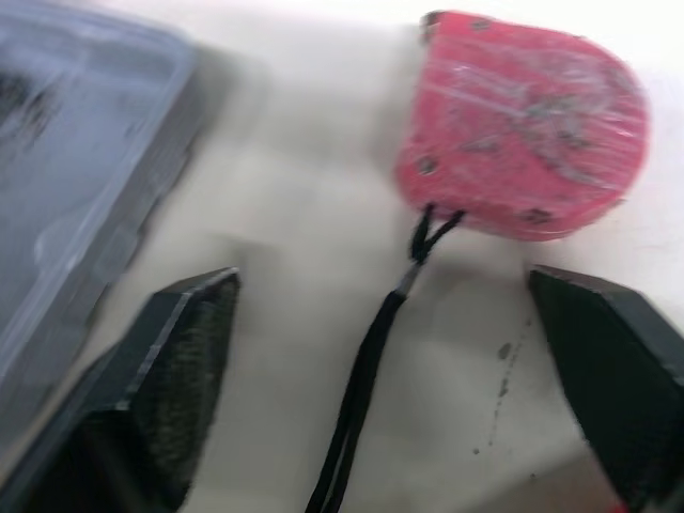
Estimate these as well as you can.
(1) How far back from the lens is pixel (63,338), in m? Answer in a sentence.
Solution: In camera coordinates, pixel (63,338) has a depth of 0.092 meters.
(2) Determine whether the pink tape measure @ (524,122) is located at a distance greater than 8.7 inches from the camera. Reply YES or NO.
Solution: NO.
